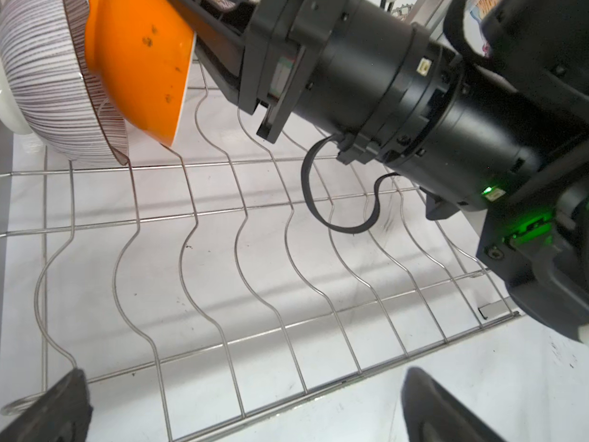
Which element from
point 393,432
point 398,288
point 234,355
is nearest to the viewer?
point 234,355

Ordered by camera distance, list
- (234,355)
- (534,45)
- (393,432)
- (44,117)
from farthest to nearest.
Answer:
(393,432)
(234,355)
(44,117)
(534,45)

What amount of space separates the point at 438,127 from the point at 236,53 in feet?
0.298

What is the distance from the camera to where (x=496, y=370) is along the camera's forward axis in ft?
1.000

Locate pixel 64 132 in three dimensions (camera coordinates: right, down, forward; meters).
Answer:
(-0.125, -0.045, 0.155)

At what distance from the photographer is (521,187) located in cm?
15.4

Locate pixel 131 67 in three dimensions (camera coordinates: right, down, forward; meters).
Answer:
(-0.084, -0.074, 0.151)

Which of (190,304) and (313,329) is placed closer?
(190,304)

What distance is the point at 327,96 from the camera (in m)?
0.144

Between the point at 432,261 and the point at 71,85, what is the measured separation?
328mm

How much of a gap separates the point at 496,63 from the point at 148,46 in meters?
0.151

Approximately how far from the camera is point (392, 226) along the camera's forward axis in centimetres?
33.8

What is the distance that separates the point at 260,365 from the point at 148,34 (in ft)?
0.660

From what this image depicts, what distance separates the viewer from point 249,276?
0.813ft

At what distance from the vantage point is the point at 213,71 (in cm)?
15.9

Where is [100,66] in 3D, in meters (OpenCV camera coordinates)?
(-0.105, -0.078, 0.155)

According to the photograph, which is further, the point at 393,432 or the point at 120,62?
the point at 393,432

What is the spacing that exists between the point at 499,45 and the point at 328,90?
0.203 ft

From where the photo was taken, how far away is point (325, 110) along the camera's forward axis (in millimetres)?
150

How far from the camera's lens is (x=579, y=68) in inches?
4.61

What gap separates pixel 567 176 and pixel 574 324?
56mm

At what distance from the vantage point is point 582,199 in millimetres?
135

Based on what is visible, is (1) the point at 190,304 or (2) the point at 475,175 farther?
(1) the point at 190,304
